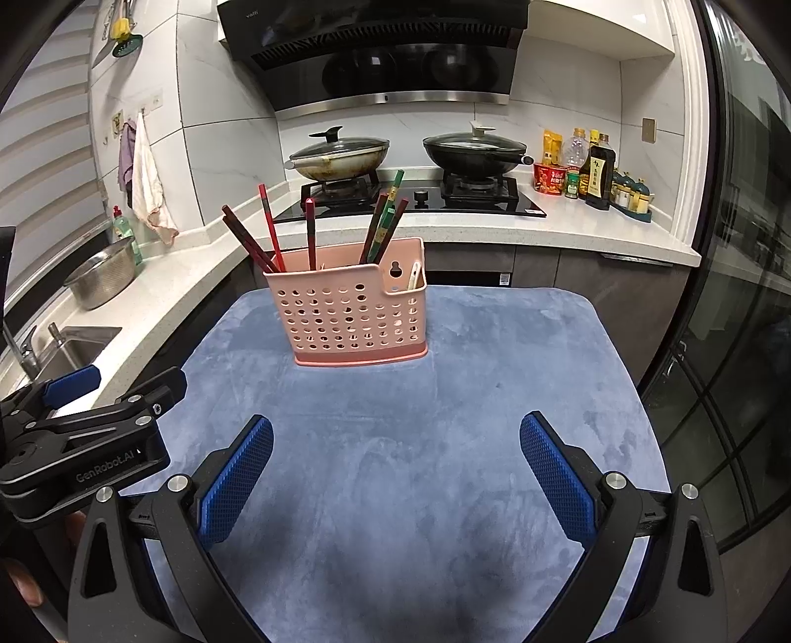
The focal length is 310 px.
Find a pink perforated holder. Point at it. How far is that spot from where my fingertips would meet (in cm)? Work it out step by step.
Where the fingertips would meet: pixel (400, 417), depth ≈ 12.9 cm
Pink perforated holder: pixel (344, 313), depth ≈ 35.6 cm
Forward = object depth - fingertip depth = 35.6 - 12.9 = 22.7 cm
Right of the fingertips ≈ -6.3 cm
Down from the fingertips ≈ -5.9 cm
Distance = √(forward² + right² + down²) = √(22.7² + (-6.3)² + (-5.9)²) = 24.3 cm
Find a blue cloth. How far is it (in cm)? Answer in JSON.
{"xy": [396, 514], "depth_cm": 25.0}
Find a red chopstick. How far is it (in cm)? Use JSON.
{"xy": [262, 188], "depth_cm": 33.1}
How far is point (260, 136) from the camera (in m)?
0.892
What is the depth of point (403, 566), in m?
0.209
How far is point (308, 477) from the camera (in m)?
0.284
